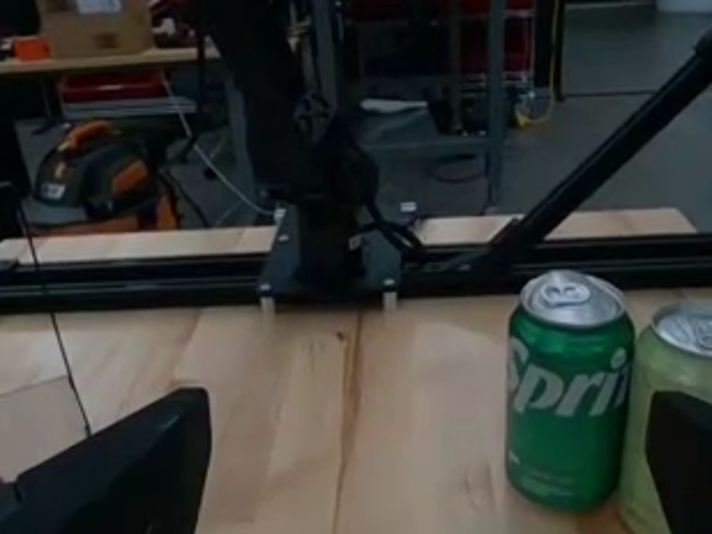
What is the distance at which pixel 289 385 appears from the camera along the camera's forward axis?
1.813 feet

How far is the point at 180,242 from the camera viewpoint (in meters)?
0.795

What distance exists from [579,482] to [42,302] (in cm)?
51.5

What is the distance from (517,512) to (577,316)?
0.415 feet

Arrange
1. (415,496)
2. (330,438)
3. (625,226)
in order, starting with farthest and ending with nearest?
(625,226) → (330,438) → (415,496)

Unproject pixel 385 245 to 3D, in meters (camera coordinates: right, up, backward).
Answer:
(0.028, 0.020, -0.707)

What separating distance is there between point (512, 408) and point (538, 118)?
369.9 cm

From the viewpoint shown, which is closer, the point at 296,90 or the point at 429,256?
the point at 296,90

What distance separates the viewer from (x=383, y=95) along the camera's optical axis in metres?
3.484

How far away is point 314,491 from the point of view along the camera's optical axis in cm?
44.6

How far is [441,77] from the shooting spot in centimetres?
334.0

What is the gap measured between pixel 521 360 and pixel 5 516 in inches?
13.29

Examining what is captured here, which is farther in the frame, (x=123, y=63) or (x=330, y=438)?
(x=123, y=63)

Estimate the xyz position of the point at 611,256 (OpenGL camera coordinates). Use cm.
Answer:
(23.3, 0.9, -67.7)

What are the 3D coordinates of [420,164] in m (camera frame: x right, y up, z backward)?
(0.299, 0.472, -3.478)

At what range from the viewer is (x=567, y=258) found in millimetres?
678

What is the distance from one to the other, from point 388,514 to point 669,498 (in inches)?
13.54

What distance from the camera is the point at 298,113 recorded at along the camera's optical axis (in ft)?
1.921

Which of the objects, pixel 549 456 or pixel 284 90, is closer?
pixel 549 456

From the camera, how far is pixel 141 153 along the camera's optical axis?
2.392 m

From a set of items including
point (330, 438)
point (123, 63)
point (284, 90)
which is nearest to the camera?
point (330, 438)

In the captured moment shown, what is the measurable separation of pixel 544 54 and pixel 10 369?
368.7cm

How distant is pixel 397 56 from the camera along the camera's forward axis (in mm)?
3379
